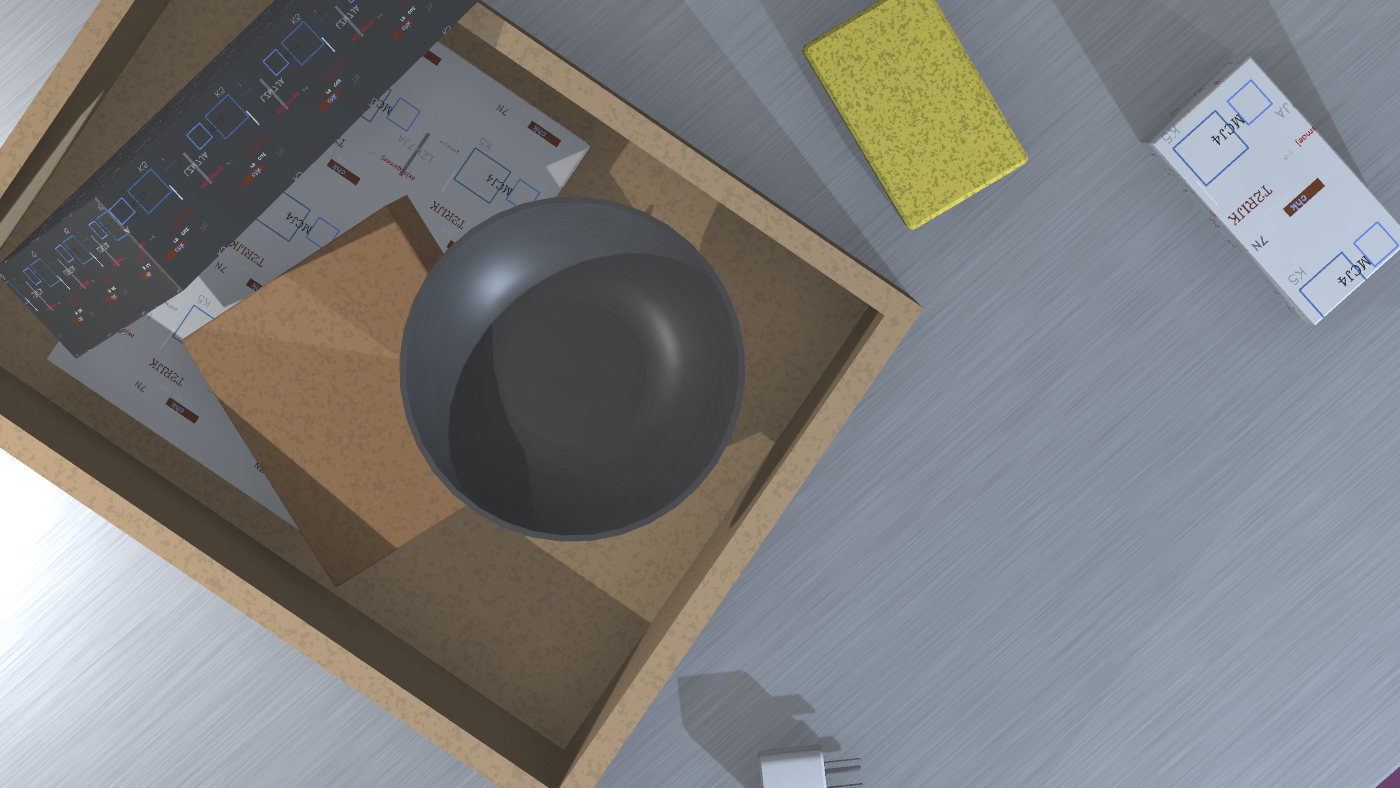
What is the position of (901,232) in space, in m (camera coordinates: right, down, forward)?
(0.101, -0.081, 2.782)

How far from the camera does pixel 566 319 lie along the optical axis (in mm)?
2670

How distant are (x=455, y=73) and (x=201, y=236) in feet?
0.89

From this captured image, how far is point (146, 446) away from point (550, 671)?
0.760 ft

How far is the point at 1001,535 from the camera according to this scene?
2790 mm

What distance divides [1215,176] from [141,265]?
539 mm

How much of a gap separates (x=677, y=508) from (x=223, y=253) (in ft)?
0.85

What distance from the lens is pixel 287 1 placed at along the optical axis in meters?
2.62

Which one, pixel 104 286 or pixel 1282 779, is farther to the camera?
pixel 1282 779

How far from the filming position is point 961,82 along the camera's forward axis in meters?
2.75

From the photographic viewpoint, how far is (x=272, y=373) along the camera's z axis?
2716 millimetres

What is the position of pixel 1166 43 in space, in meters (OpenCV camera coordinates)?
(0.233, -0.175, 2.776)

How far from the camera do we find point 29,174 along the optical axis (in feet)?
8.75

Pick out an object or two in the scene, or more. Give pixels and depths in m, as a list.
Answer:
- box (334,390): 2.706 m
- bowl (572,369): 2.669 m

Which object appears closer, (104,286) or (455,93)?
(104,286)

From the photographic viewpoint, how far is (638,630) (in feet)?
9.15

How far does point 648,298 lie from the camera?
2666mm
